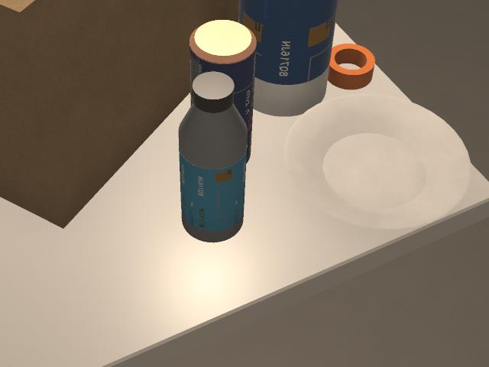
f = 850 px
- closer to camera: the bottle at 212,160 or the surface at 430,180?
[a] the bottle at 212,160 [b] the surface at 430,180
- a
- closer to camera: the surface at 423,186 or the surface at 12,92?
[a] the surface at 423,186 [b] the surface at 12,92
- b
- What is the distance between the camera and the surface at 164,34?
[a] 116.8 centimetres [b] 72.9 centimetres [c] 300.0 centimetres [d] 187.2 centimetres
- b
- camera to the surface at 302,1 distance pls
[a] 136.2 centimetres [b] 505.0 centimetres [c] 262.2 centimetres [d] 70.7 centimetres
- d
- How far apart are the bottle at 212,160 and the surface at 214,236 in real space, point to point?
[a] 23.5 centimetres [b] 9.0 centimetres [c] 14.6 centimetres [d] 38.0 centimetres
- b
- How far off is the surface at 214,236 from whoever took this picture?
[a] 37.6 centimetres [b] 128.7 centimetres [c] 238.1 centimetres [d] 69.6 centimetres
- d
